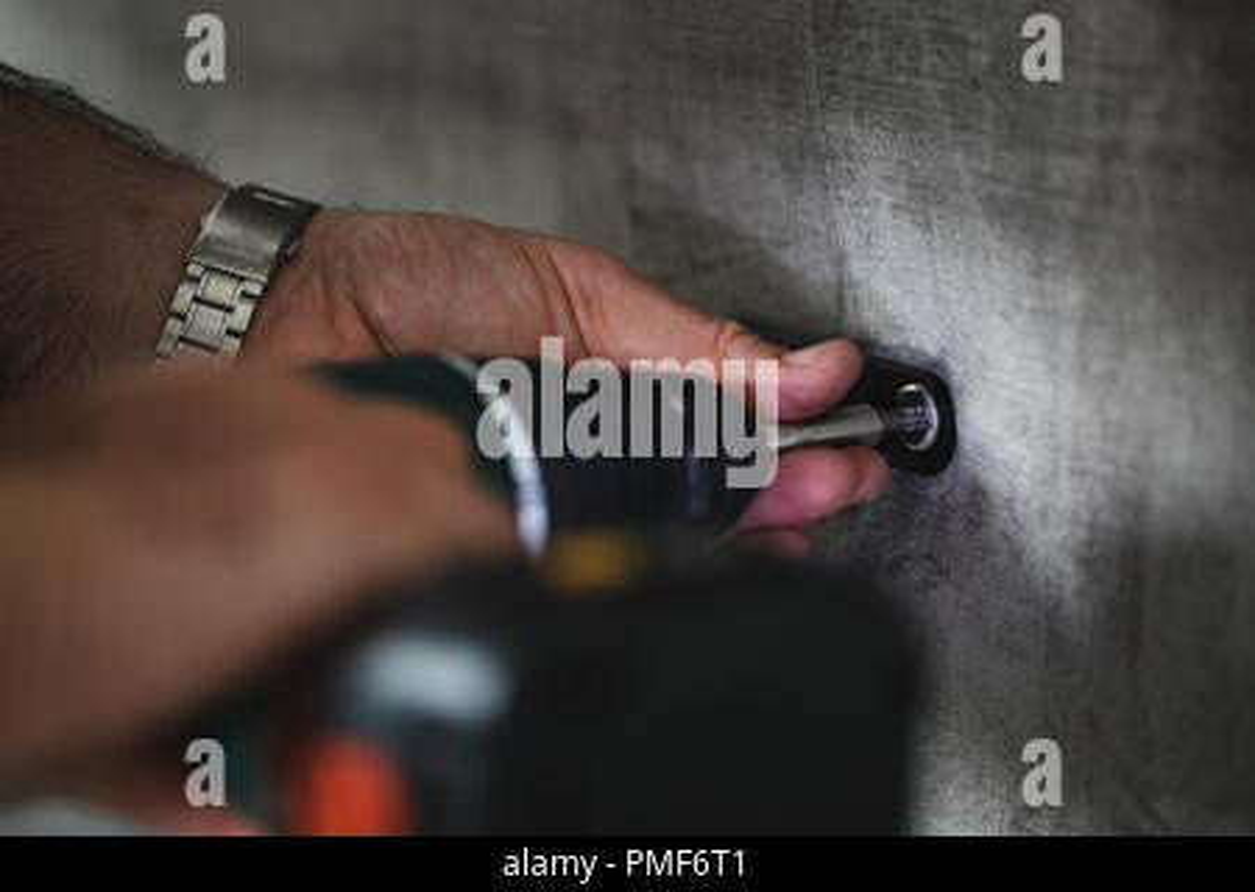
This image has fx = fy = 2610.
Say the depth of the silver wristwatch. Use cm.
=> approximately 72.4 centimetres
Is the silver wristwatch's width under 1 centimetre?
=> no
